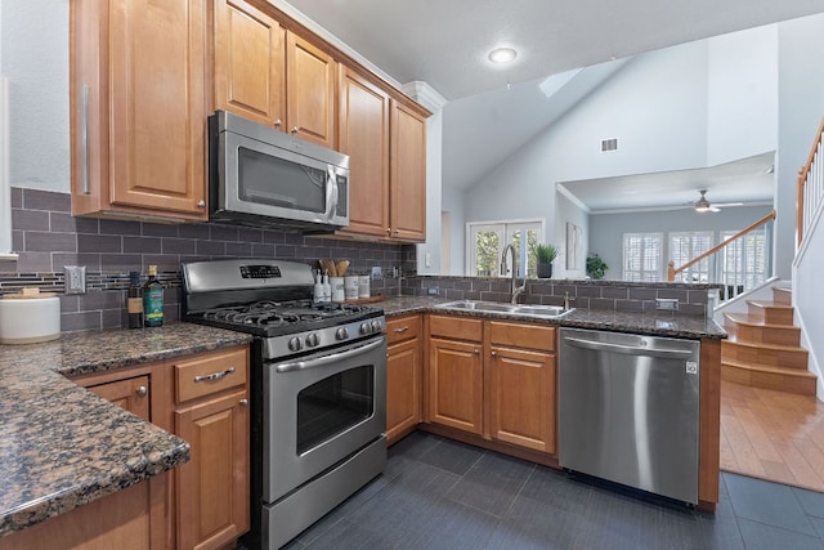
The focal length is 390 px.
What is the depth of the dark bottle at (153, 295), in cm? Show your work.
Edge pixels: (152, 264), (153, 327)
Real span ≈ 27.1 cm
Apparent span = √((153 − 152)² + (327 − 264)²) = 63 px
Depth = focal length × real span ÷ apparent span = 390 × 27.1 ÷ 63 = 167.8 cm
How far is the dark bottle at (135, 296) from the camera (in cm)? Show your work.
Edge pixels: (134, 271), (134, 328)
Real span ≈ 24.8 cm
Apparent span = 328 − 271 = 57 px
Depth = focal length × real span ÷ apparent span = 390 × 24.8 ÷ 57 = 169.7 cm
